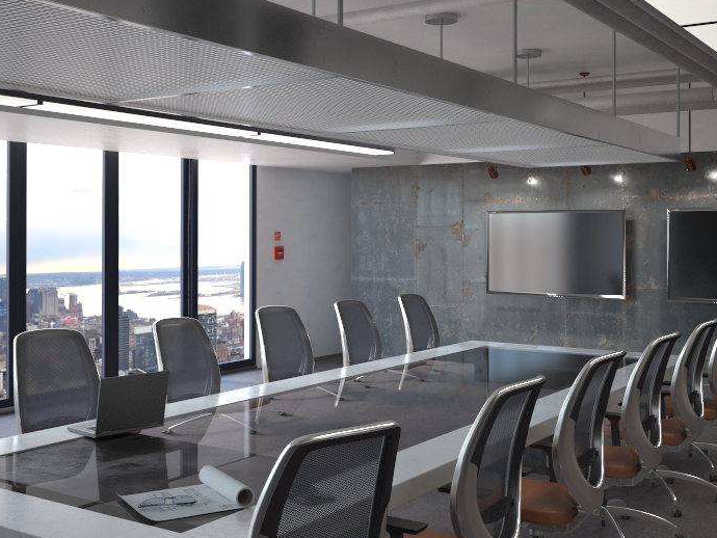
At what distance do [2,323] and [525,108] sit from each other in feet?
19.1

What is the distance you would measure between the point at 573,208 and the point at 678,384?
476 centimetres

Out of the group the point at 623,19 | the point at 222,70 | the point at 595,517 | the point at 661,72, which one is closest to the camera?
the point at 222,70

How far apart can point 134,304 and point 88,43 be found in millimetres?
7301

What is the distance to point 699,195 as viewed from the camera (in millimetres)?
9406

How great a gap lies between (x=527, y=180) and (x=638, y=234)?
4.61ft

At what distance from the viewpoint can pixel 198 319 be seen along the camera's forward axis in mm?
10809

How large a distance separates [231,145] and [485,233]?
11.2 ft

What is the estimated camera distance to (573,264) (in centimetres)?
1005

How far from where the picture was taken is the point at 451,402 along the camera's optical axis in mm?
5175

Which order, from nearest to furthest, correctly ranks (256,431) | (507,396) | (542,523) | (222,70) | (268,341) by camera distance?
(507,396)
(222,70)
(542,523)
(256,431)
(268,341)

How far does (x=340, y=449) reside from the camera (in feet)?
8.53

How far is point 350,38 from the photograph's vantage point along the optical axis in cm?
356

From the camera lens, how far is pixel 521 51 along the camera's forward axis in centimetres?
821

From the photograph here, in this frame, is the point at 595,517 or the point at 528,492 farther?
the point at 595,517

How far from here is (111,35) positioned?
9.53ft

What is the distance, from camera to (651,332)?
9.74m

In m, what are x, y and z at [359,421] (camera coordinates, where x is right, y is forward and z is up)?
(0.00, 4.66, -0.76)

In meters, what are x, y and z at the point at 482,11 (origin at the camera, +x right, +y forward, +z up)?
(0.93, 6.81, 1.92)

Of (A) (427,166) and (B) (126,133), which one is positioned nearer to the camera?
(B) (126,133)

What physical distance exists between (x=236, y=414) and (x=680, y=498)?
9.86 ft

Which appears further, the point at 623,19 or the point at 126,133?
the point at 126,133

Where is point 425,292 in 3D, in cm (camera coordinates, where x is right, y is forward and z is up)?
(82, 1123, -28)
